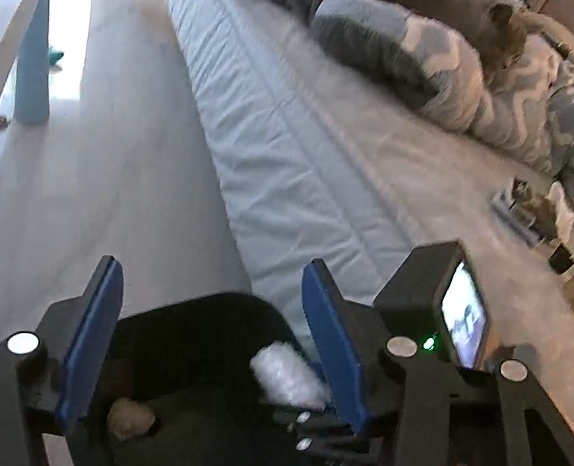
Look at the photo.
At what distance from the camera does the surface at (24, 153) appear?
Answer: 27.3 inches
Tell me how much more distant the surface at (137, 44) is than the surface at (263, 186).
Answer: 23.6 inches
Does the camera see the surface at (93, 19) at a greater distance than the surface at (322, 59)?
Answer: yes
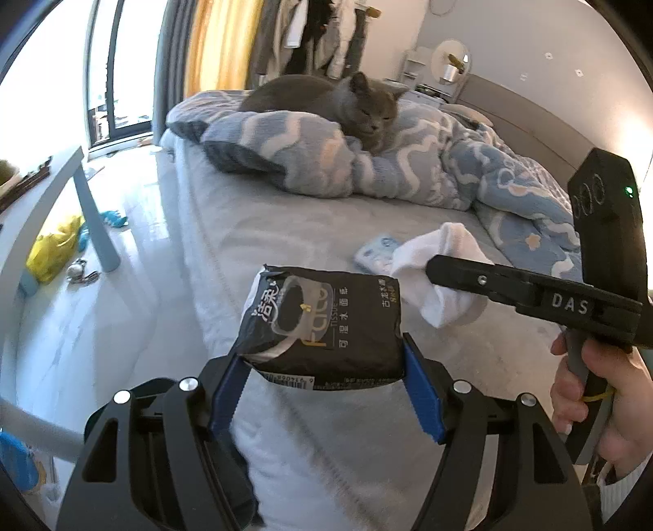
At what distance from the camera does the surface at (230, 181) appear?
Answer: 12.8 inches
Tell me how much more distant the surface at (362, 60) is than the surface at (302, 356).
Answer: 62.9 inches
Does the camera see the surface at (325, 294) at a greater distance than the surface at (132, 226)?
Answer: no
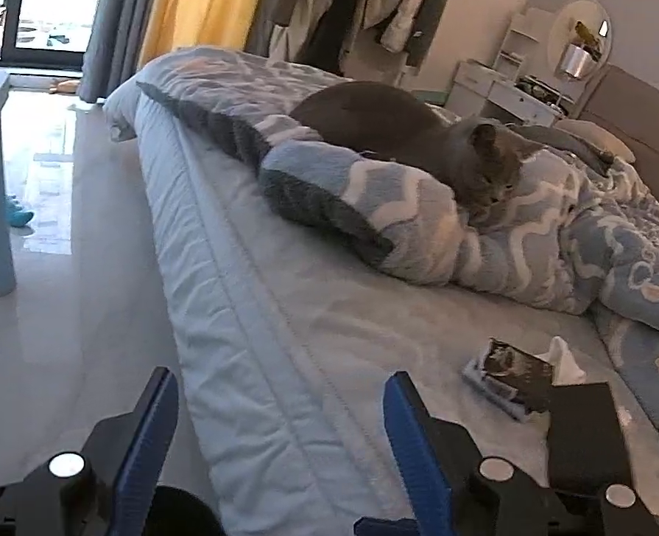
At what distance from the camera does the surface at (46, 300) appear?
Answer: 31.6 inches
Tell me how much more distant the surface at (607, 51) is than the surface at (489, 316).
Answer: 56.7 inches
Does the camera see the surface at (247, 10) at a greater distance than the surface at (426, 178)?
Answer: yes
